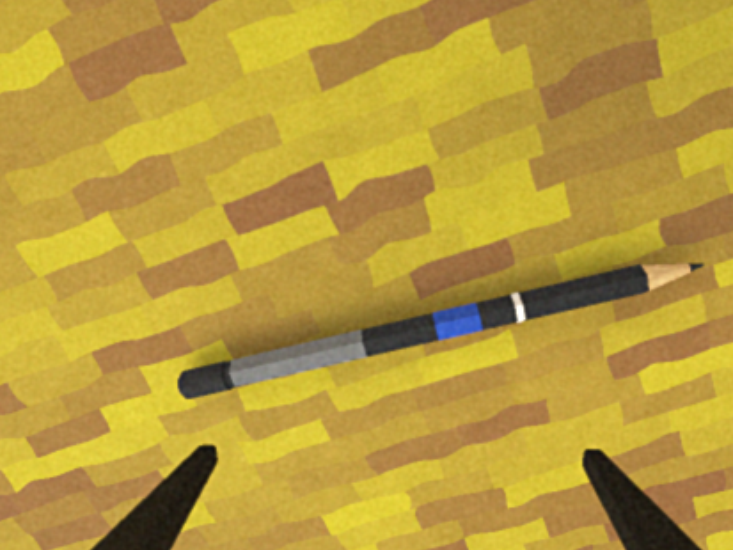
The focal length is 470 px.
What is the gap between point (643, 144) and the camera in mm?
116

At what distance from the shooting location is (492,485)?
0.486 feet

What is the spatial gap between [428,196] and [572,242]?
0.041m

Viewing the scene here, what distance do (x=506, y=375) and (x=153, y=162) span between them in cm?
11.5

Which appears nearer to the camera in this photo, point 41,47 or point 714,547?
point 41,47

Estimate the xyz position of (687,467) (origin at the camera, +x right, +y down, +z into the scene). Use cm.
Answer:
(10.3, 6.2, 14.1)

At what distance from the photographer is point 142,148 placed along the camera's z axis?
5.01 inches

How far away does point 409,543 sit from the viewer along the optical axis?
157 millimetres

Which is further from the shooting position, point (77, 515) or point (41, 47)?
point (77, 515)

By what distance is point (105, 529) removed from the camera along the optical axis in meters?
0.165

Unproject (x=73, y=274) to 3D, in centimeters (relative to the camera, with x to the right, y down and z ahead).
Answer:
(-8.2, 0.0, 13.9)

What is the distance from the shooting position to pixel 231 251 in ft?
0.437

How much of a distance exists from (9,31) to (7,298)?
71 mm

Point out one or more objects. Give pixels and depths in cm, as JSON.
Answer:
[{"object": "pencil", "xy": [430, 327], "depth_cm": 12.6}]

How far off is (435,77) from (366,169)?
28 millimetres

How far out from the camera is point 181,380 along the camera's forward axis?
0.451 feet

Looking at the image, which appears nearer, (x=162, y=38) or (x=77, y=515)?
(x=162, y=38)

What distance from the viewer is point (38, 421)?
154mm
